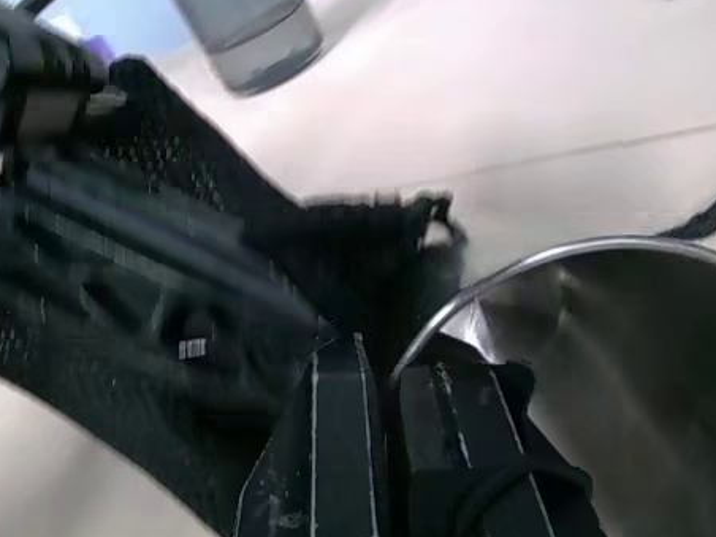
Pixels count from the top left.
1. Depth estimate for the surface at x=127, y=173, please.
9.8 cm
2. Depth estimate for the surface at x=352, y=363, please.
7.8 cm
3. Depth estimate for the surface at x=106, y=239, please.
9.1 cm
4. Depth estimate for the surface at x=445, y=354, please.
8.3 cm
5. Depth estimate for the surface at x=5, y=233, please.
9.1 cm
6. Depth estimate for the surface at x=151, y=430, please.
10.0 cm
